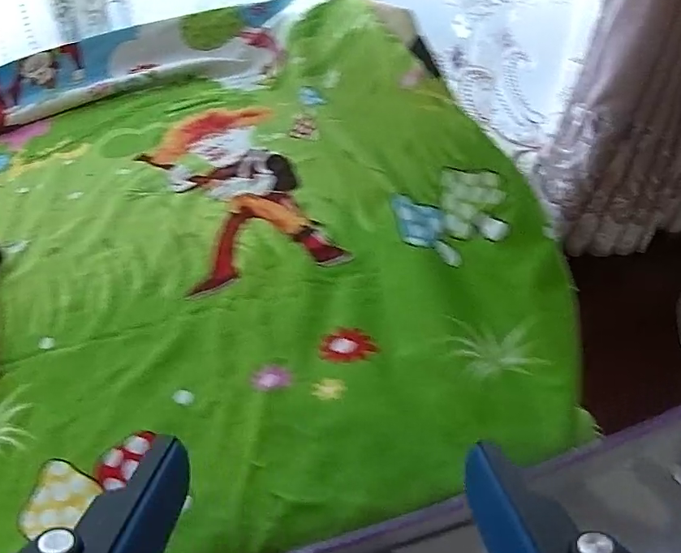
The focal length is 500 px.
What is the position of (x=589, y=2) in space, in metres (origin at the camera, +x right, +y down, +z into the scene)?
(0.464, -0.522, 0.750)

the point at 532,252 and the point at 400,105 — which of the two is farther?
the point at 400,105

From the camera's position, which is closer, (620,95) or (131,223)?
(131,223)

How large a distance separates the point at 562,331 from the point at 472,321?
0.061 meters

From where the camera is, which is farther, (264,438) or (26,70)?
(26,70)

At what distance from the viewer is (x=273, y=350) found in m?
0.311

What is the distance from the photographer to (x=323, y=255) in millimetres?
362

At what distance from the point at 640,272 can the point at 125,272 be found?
1.227m

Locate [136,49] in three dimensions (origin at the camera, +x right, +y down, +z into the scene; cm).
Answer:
(-26.5, -30.5, 57.6)

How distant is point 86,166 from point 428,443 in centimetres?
41.8

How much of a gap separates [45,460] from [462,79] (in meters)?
0.886

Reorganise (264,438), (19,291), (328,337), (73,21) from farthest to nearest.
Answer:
(73,21)
(19,291)
(328,337)
(264,438)

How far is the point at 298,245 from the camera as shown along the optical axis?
0.372 m

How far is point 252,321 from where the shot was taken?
0.327 meters

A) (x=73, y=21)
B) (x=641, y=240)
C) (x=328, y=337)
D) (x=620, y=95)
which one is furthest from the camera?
(x=641, y=240)

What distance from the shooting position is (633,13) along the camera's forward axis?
632 millimetres

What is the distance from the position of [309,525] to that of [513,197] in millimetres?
247

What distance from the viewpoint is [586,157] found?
86.2cm

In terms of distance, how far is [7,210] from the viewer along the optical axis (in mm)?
419

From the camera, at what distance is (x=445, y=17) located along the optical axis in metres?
0.780

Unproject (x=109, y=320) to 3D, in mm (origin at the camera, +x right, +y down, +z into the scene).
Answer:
(-164, 29, 328)

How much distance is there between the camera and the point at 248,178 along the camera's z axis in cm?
42.7

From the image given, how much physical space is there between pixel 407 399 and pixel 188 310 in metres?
0.159
